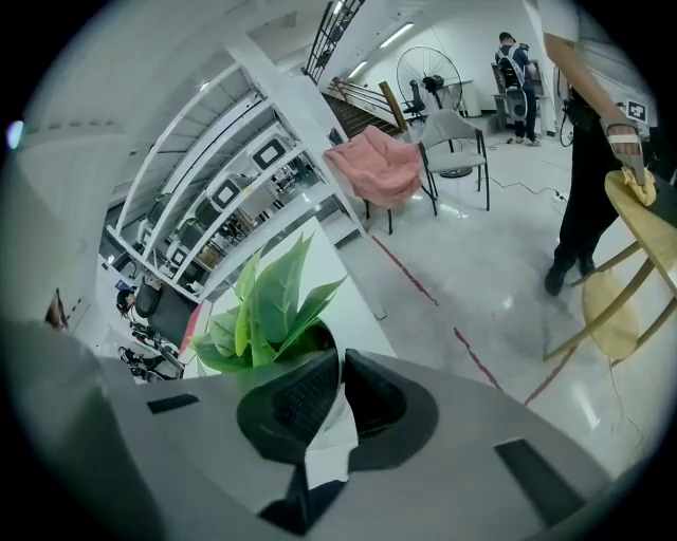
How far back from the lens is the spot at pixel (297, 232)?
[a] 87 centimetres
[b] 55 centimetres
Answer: [b]
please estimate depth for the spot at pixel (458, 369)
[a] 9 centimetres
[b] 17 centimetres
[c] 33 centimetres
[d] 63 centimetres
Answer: [d]
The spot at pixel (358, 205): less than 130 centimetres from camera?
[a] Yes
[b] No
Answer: [b]
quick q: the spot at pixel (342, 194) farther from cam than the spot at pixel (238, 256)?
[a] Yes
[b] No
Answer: [b]
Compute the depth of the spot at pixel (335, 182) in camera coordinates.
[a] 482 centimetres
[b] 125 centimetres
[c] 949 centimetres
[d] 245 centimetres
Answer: [b]
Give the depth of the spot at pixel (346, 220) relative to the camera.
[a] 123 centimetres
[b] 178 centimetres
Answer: [b]
